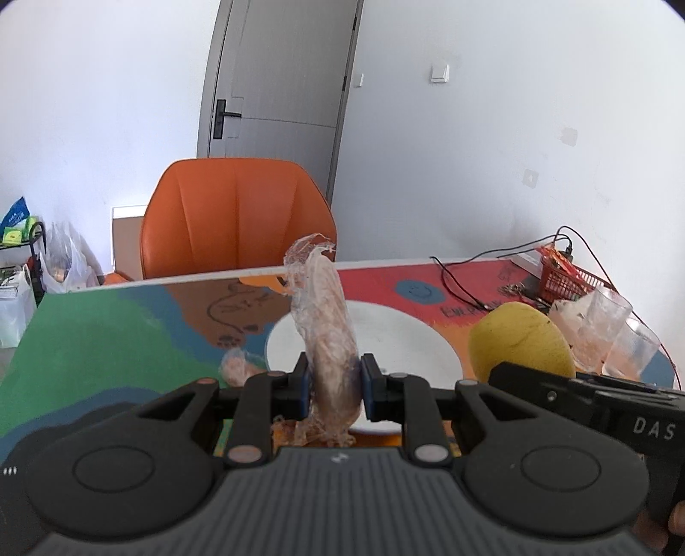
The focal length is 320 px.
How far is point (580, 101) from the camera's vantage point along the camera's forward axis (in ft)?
2.029

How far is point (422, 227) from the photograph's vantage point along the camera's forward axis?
4.417 ft

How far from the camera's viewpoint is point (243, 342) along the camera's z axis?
1.186 feet

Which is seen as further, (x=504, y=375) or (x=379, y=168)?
(x=379, y=168)

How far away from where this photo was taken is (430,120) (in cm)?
120.5

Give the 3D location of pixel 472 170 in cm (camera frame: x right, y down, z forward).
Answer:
(49.8, -42.7, 106.1)

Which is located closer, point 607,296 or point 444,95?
point 607,296

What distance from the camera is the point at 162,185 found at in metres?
0.614

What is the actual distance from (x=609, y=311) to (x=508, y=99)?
871 millimetres

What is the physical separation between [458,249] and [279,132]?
1261 millimetres

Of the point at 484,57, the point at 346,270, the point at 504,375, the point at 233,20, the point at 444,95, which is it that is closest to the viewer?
the point at 504,375

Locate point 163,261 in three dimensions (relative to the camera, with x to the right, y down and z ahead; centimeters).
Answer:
(-38.2, -5.3, 62.0)

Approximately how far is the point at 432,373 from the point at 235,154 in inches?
68.62

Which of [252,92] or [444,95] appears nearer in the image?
[444,95]

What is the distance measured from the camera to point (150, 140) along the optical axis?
1.394m

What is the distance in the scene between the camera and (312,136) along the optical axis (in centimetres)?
183.5

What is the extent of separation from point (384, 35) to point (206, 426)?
195.1 centimetres

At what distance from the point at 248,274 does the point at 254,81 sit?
155.0 centimetres

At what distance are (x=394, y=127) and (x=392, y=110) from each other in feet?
0.334

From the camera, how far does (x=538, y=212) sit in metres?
0.840

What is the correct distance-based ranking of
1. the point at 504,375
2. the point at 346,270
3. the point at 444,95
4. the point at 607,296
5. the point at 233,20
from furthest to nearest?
the point at 233,20 → the point at 444,95 → the point at 346,270 → the point at 607,296 → the point at 504,375

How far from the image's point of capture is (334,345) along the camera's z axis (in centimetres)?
12.4

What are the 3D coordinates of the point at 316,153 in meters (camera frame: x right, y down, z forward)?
(-0.143, -0.840, 1.903)
